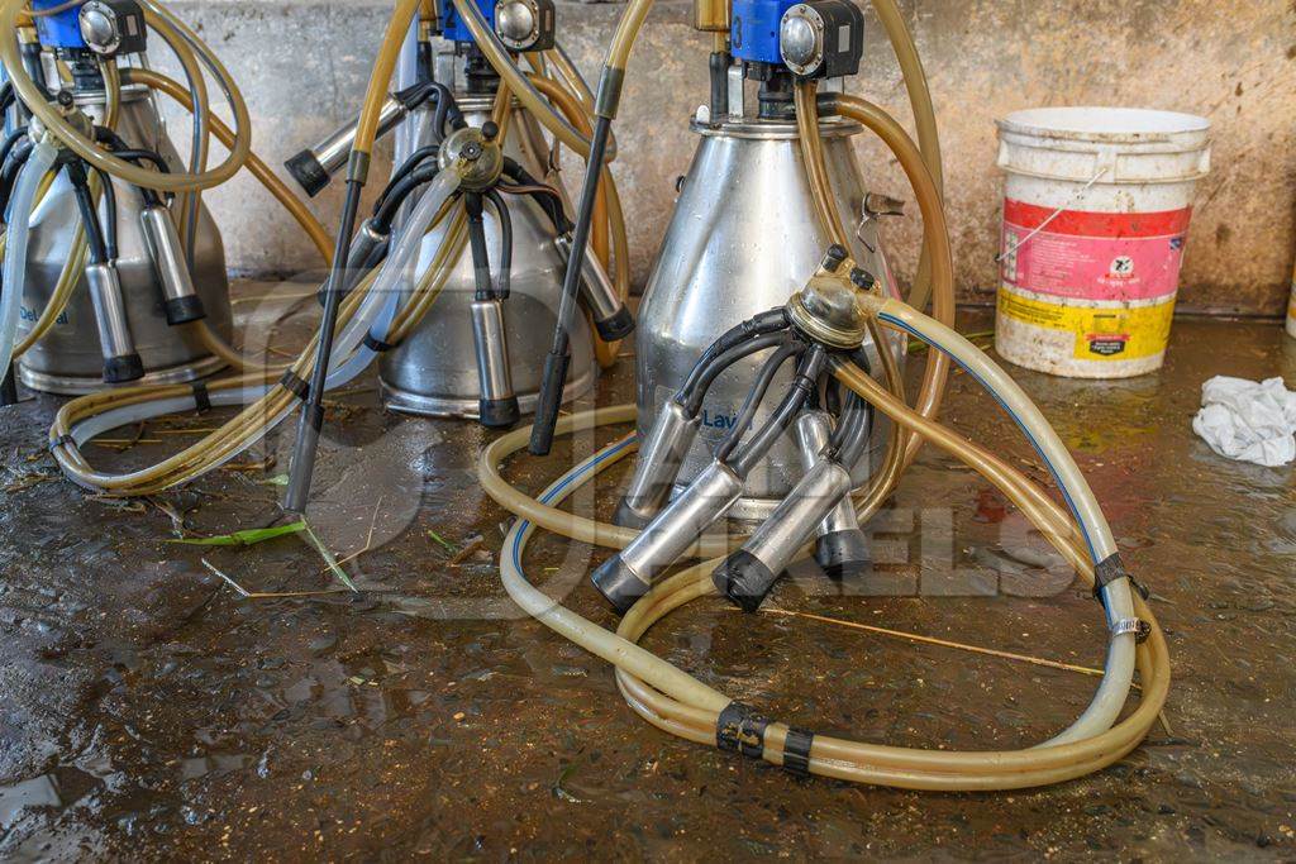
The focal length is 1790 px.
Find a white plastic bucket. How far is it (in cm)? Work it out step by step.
Position in the image: (1094, 234)
Endpoints: (1068, 375), (1118, 108)
Size in pixels = sqrt((1118 - 1068)^2 + (375 - 108)^2) = 272 px
Real size ≈ 37.0 cm
Depth = focal length * real size / size in pixels = 1790 * 37.0 / 272 = 243.5 cm
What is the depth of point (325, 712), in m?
1.801
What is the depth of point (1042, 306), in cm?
248.7
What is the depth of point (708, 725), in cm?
173.3
